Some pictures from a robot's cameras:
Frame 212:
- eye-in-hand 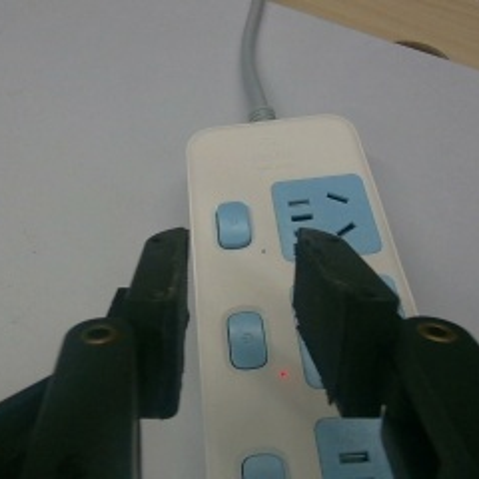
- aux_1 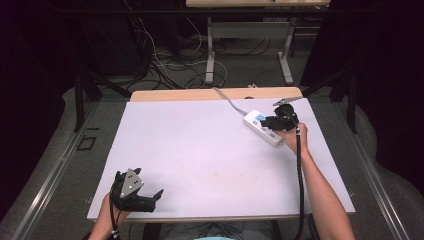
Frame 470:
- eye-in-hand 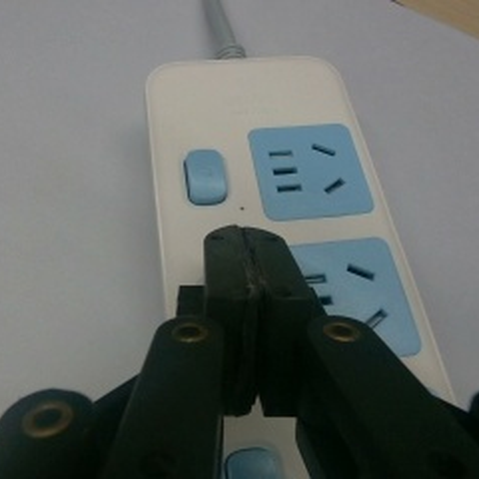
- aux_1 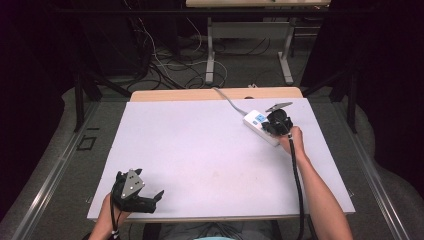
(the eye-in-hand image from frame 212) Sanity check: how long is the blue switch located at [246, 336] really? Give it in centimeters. The estimate for the length of the blue switch located at [246, 336] is 1.8 centimeters.
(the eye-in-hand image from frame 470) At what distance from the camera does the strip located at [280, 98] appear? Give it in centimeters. Looking through the camera, the strip located at [280, 98] is about 14.8 centimeters away.
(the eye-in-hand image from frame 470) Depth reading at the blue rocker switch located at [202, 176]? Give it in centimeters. Along the camera's viewing axis, the blue rocker switch located at [202, 176] is 13.0 centimeters out.
